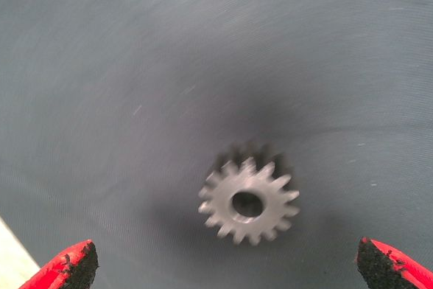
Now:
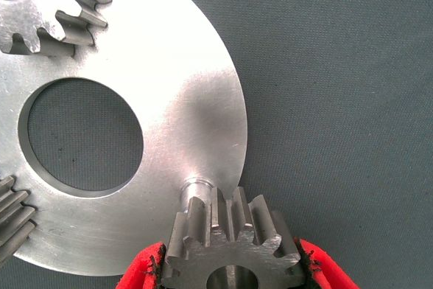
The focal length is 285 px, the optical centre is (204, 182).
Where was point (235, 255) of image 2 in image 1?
moved
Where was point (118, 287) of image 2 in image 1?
on the gripper
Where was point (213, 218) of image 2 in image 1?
moved
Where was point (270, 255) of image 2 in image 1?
moved
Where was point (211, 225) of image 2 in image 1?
moved
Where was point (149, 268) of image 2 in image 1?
on the gripper
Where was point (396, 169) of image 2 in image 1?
out of view
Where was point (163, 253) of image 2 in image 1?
on the gripper
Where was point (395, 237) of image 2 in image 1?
out of view
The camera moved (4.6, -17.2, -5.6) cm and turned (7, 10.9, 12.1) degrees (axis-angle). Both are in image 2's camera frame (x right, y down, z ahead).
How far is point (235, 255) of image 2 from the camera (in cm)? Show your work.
In image 1: it moved, so can't triangulate
Estimated depth ≈ 7.8 cm
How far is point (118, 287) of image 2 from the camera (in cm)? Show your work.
In image 1: it moves with the camera, so can't triangulate
Estimated depth ≈ 7.3 cm
